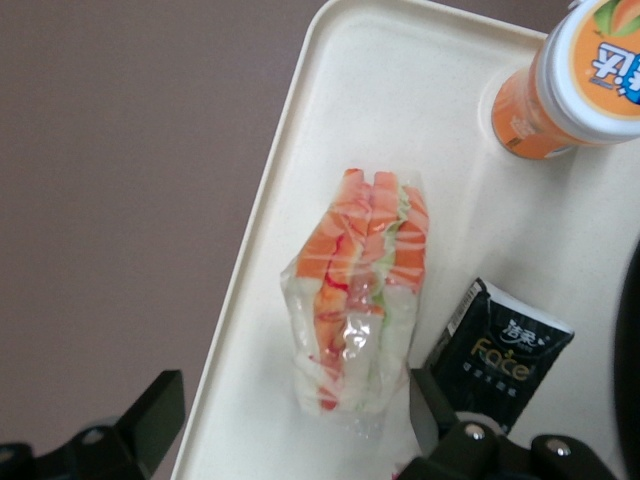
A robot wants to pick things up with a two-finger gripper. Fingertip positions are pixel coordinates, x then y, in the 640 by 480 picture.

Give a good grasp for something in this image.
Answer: [[444, 390], [526, 289]]

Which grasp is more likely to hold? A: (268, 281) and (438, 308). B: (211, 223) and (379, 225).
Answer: A

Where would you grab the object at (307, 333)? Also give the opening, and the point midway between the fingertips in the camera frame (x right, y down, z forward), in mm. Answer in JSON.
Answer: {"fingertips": [[266, 286], [438, 321]], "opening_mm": 75, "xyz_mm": [11, 27, 164]}

